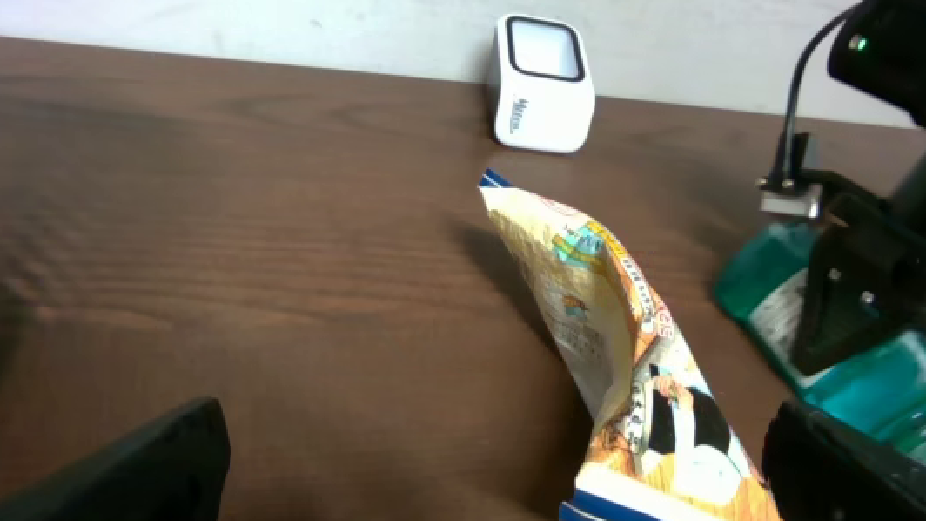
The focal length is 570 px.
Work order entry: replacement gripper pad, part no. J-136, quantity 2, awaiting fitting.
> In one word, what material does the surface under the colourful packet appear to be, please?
Wood
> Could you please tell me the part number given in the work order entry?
J-136
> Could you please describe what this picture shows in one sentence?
A colourful printed snack-style packet lies on a dark brown wooden surface between black gripper fingers, with a small white device behind it and a teal translucent object to the right.
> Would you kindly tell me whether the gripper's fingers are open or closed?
Open, spread apart
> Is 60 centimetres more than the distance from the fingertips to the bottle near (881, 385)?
Yes.
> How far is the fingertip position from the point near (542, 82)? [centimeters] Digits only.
43.0
